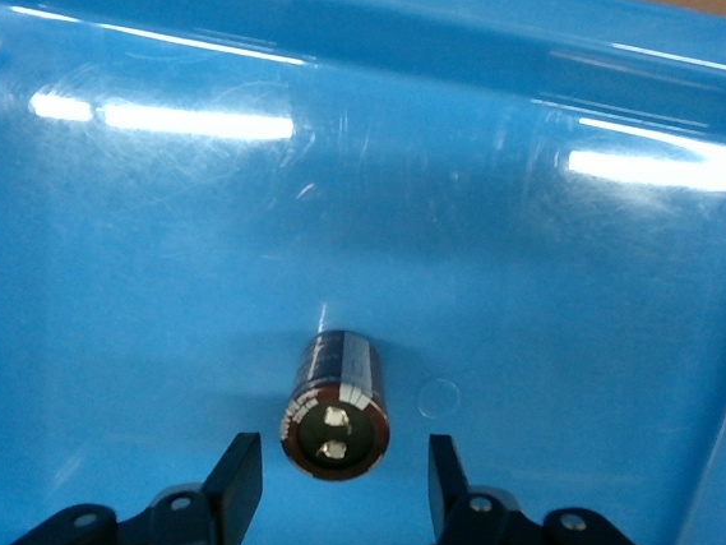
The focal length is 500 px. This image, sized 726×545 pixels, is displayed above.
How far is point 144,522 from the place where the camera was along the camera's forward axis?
0.113 m

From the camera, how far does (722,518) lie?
0.187 meters

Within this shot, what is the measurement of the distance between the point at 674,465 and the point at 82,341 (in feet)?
0.760

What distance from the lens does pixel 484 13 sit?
0.425 feet

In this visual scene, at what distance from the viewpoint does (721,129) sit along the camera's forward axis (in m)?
0.162

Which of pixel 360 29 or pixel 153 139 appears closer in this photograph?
pixel 360 29

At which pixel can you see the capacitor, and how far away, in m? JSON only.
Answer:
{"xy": [336, 405], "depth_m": 0.130}

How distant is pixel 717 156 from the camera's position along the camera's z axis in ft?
0.546

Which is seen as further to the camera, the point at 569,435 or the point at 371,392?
the point at 569,435

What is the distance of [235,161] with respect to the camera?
0.164m

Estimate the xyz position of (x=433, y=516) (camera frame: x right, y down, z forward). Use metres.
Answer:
(0.020, 0.071, 0.141)

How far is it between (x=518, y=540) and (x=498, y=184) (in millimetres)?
109

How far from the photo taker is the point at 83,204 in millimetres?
166

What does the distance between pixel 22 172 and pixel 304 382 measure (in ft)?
0.380

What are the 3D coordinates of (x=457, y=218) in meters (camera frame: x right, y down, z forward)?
(0.032, -0.018, 0.169)

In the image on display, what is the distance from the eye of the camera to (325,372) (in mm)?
139

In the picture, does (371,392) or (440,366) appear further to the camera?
(440,366)

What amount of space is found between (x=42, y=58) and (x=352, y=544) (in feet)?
0.670
